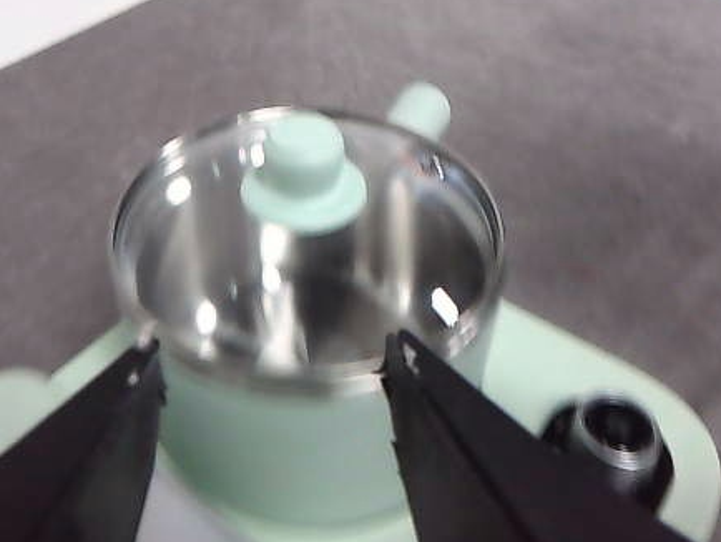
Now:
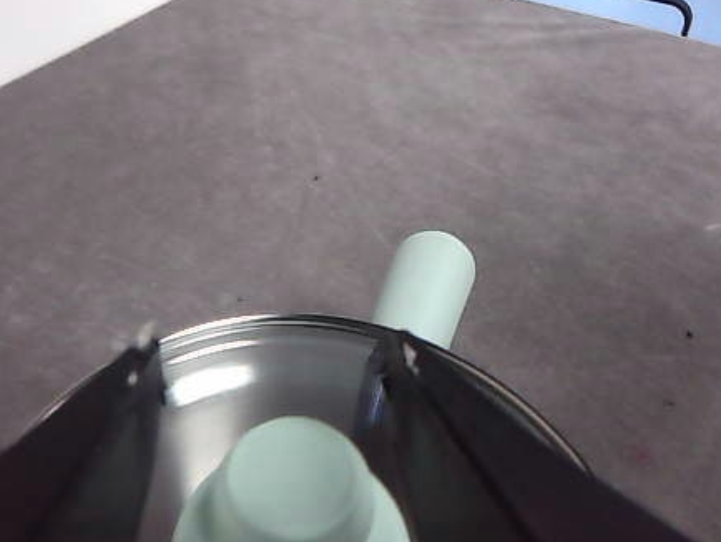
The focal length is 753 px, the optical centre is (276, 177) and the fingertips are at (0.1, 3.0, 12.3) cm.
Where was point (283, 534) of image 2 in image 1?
[300, 157]
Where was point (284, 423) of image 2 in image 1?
[304, 123]
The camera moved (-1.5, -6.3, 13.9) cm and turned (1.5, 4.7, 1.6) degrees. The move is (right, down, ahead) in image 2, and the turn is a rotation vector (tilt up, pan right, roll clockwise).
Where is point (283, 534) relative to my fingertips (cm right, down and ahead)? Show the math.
In image 1: (300, 157)
Lens distortion: small
Without the rotation = (300, 157) rotated by (-1.5, -4.7, -1.6) degrees = (238, 177)
Shift in y = 177 - 534 = -357 px
Pixels from centre = 177 - 177 = 0 px
Depth = (focal length · move down - pixels from centre · move ahead) / shift = (753 · (-6.3) - 0 · 13.9) / (-357) = (-4743.9 - 0) / (-357) = -4743.9 / (-357) = 13.3 cm
Right of the camera = (x - centre x) · depth / focal length = (283 - 276) · 13.3 / 753 = 0.1 cm
Down from the camera = (y - centre y) · depth / focal length = (534 - 177) · 13.3 / 753 = 6.3 cm
From the fingertips = (right, down, depth) - fingertips = (0.1, 6.3, 13.3) - (0.1, 3.0, 12.3) = (0.0, 3.3, 1.0) cm
Would the fingertips close on that exact spot? no
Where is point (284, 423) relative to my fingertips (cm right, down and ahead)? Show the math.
In image 1: (304, 123)
Lens distortion: small
Without the rotation = (304, 123) rotated by (-1.5, -4.7, -1.6) degrees = (241, 143)
Shift in y = 143 - 423 = -280 px
Pixels from centre = 143 - 177 = -34 px
Depth = (focal length · move down - pixels from centre · move ahead) / shift = (753 · (-6.3) - (-34) · 13.9) / (-280) = (-4743.9 - (-472.6)) / (-280) = -4271.3 / (-280) = 15.3 cm
Right of the camera = (x - centre x) · depth / focal length = (284 - 276) · 15.3 / 753 = 0.2 cm
Down from the camera = (y - centre y) · depth / focal length = (423 - 177) · 15.3 / 753 = 5.0 cm
From the fingertips = (right, down, depth) - fingertips = (0.2, 5.0, 15.3) - (0.1, 3.0, 12.3) = (0.1, 2.0, 3.0) cm
Would the fingertips close on that exact spot? no
